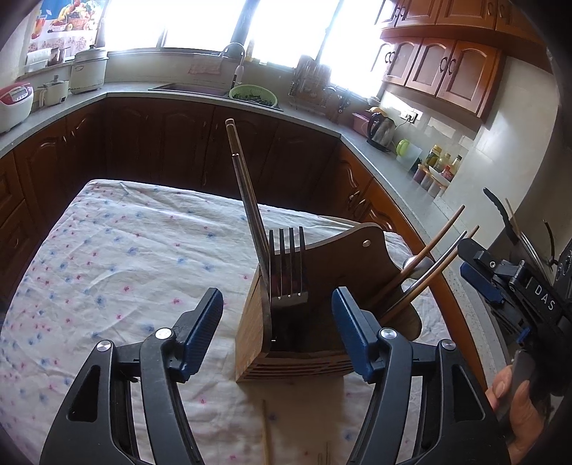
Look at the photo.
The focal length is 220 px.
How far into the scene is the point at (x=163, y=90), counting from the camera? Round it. approximately 37 inches
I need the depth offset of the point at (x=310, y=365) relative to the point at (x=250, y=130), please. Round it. approximately -37 inches
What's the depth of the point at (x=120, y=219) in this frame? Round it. approximately 12 inches
